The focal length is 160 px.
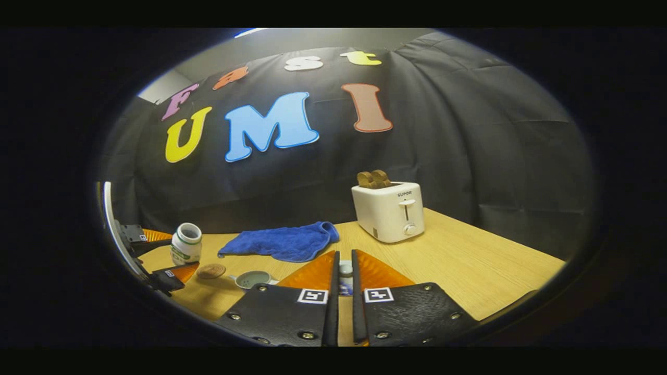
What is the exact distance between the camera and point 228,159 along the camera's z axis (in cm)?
44.8

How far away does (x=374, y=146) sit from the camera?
0.469m

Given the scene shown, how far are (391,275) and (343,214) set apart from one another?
1.422 feet

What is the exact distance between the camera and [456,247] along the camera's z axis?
0.219 m

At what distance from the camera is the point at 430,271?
18.7 cm

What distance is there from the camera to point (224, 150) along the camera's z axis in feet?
1.436

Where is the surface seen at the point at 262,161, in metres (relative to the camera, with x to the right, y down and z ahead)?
(-0.231, -0.142, 0.462)

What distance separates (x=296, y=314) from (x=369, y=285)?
0.049m

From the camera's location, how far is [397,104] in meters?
0.427

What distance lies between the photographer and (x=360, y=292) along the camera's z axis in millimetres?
73

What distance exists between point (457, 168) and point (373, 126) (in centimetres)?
40.2

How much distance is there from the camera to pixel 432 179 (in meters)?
0.495

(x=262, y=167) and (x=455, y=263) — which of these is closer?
(x=455, y=263)

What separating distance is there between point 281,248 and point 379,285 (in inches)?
13.40

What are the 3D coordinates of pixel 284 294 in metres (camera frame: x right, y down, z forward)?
(-0.026, 0.055, 0.063)

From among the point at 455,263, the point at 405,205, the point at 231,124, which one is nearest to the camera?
the point at 455,263

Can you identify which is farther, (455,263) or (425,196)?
(425,196)

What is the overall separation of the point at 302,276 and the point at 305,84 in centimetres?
60.9

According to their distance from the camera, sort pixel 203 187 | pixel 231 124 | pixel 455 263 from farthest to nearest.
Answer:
pixel 203 187 > pixel 231 124 > pixel 455 263

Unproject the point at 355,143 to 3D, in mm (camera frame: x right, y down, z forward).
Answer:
(68, -202, 464)

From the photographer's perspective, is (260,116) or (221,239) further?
(221,239)

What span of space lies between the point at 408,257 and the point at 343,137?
0.413 m

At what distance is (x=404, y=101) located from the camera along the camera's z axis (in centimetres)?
42.3
